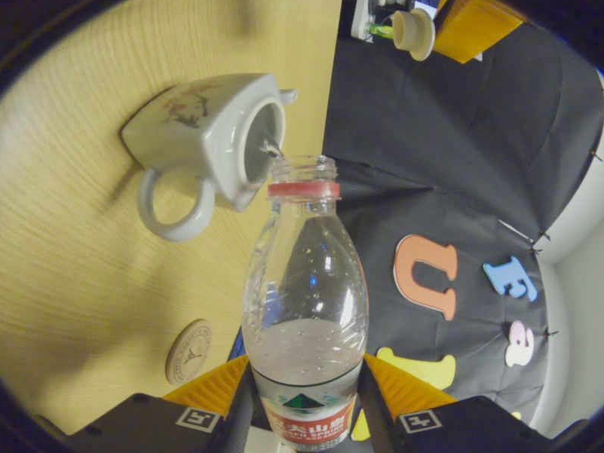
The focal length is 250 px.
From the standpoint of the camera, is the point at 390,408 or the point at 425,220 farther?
the point at 425,220

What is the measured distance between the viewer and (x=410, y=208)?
75.0cm

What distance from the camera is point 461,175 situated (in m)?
0.769

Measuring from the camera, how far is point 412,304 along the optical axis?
0.650 metres

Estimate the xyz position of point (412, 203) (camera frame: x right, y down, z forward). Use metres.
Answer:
(0.358, -0.099, 0.754)

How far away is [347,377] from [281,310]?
4.9cm

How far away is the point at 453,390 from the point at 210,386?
2.577ft

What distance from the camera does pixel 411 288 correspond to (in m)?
0.666

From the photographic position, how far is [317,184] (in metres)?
0.100

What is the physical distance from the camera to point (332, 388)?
90 millimetres

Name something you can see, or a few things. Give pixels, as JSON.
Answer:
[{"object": "open white teapot", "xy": [207, 131]}, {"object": "clear water bottle", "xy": [305, 297]}, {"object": "teapot lid", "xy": [413, 33]}, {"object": "round coaster", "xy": [188, 350]}]

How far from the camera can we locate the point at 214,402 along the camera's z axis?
0.236ft

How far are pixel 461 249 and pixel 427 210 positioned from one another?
0.646ft

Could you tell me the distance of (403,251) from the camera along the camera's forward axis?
703 millimetres

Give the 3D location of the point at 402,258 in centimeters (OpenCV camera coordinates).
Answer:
(30.1, 9.8, 69.7)

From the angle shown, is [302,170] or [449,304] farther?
[449,304]

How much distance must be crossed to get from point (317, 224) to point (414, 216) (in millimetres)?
736

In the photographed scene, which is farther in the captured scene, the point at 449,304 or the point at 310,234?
the point at 449,304
